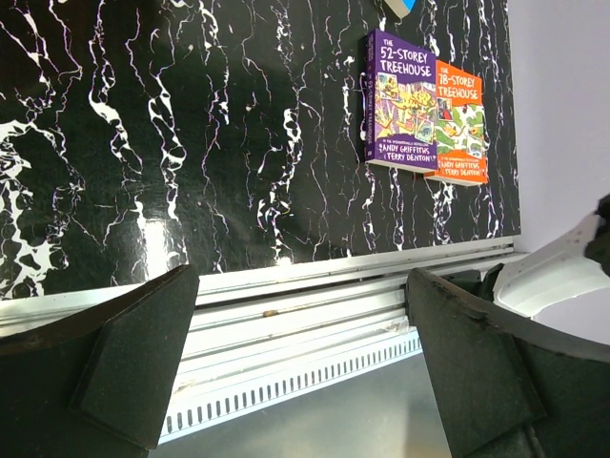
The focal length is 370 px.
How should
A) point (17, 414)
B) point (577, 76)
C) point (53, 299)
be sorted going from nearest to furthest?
point (17, 414) → point (53, 299) → point (577, 76)

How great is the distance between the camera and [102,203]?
1.200ft

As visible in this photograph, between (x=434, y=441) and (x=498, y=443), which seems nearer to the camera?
(x=498, y=443)

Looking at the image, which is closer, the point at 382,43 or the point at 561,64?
the point at 382,43

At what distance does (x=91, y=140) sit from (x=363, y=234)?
0.363m

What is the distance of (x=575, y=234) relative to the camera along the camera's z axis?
379 millimetres

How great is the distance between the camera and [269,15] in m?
0.472

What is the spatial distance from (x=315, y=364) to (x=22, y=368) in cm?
46.8

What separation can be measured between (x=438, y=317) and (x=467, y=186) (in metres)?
0.643

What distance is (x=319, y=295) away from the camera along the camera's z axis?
0.506 m

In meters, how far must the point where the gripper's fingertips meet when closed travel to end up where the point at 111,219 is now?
0.295

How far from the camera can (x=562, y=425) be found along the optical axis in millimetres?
64

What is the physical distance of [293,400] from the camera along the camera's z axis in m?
0.477

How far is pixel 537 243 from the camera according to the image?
0.798 metres

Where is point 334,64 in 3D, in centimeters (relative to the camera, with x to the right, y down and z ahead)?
(3.9, -23.9, 52.8)

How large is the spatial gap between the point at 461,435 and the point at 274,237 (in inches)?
14.98

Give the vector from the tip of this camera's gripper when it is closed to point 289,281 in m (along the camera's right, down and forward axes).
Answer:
(-0.020, 0.044, 0.334)

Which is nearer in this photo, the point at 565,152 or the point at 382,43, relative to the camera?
the point at 382,43

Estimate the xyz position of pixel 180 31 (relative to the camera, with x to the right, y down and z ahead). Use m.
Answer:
(-0.140, -0.223, 0.410)

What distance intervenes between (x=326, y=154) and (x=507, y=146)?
47.9 cm

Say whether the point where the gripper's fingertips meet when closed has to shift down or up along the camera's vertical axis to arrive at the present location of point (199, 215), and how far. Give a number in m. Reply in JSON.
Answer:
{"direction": "up", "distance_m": 0.039}

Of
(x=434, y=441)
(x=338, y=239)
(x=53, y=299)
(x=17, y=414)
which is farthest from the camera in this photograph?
(x=434, y=441)

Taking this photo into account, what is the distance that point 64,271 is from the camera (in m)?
0.347

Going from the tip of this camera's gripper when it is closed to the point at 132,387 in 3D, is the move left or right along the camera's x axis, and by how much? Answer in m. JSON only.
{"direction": "left", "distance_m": 0.044}

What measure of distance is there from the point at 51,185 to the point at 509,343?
15.40 inches

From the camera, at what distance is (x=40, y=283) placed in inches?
13.25

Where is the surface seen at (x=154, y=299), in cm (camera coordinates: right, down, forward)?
(-4.5, 2.0, 11.1)
